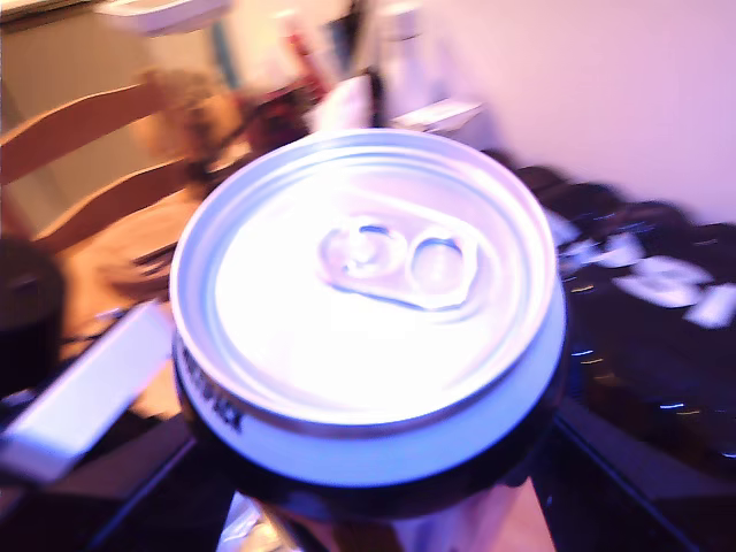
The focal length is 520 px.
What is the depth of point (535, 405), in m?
0.078
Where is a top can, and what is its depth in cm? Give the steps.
Pixel: (363, 276)
Edges: (171, 277), (554, 277)
Size in the image = 554 − 171 = 383 px
Actual size ≈ 5.9 cm
Depth = focal length × actual size ÷ size in the image = 520 × 5.9 ÷ 383 = 8.0 cm
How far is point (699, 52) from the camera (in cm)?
46.1
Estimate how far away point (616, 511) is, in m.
0.086
